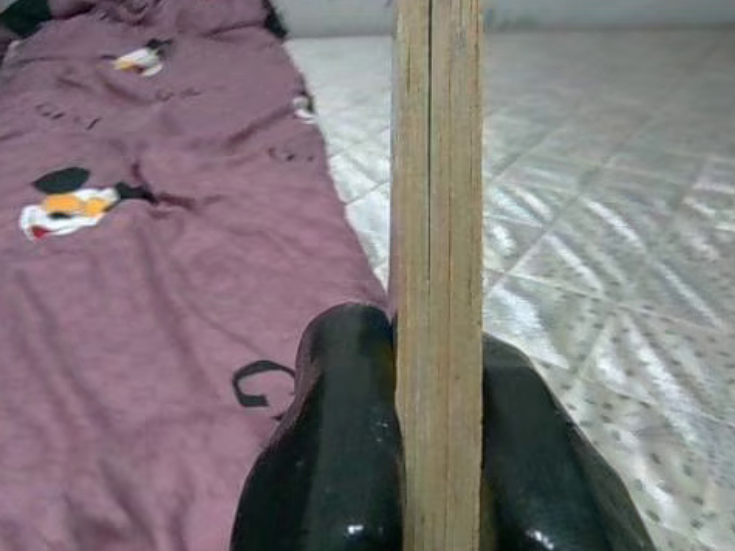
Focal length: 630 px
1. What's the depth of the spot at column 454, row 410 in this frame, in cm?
6.3 cm.
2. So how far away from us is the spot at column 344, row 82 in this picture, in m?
1.018 m.
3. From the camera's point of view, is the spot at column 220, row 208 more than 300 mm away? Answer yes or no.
Yes.
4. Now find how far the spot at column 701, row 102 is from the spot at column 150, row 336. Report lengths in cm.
90.6 cm.
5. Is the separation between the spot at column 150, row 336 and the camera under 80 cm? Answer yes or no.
Yes.
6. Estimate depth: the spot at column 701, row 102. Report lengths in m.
0.970 m.
